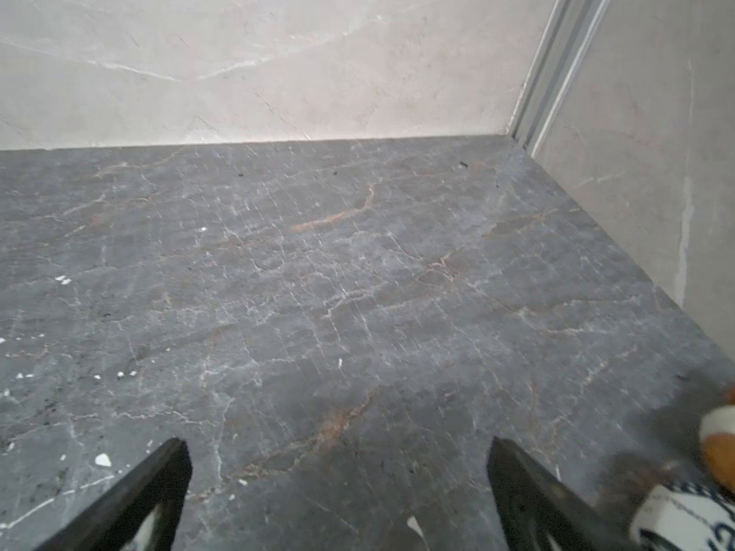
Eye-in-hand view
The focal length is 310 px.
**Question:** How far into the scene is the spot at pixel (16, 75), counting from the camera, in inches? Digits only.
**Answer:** 12.6

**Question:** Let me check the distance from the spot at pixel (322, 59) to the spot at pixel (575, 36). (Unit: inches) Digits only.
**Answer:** 11.8

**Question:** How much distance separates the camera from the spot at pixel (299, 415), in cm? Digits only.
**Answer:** 17.5

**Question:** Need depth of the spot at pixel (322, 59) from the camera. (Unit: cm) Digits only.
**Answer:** 37.0

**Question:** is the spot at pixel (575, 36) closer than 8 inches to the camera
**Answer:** no

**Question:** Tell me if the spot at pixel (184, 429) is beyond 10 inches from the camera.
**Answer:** no

